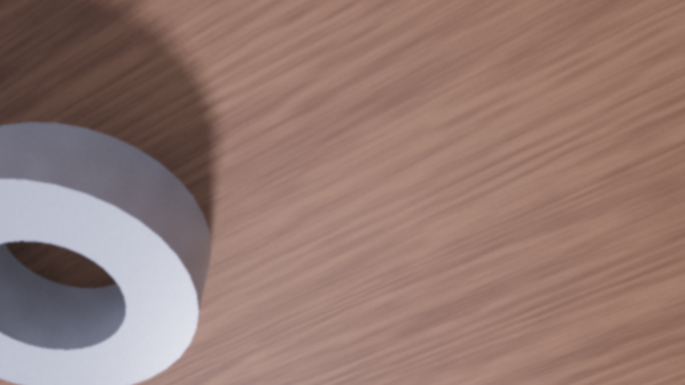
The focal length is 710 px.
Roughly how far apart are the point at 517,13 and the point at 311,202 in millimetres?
59

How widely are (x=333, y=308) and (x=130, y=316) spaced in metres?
0.05

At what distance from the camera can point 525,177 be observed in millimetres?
153

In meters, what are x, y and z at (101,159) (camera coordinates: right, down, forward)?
(-0.047, -0.006, 0.140)

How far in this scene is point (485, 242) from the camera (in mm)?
164

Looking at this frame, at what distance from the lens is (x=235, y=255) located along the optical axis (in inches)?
6.57

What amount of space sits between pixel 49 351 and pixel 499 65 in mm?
113

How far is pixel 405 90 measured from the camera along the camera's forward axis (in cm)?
14.0

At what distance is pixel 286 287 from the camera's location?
17.3cm

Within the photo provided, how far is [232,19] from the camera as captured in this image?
13.1cm

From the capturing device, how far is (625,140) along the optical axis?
14.7 cm

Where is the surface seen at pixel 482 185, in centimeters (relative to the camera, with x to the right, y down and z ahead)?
(3.0, -0.2, 15.4)

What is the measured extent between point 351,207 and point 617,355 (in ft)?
0.29

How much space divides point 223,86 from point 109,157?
2.7 cm

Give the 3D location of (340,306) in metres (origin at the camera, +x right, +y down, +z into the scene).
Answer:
(0.000, 0.028, 0.177)

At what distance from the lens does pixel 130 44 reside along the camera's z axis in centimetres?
13.5

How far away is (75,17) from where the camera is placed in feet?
0.43
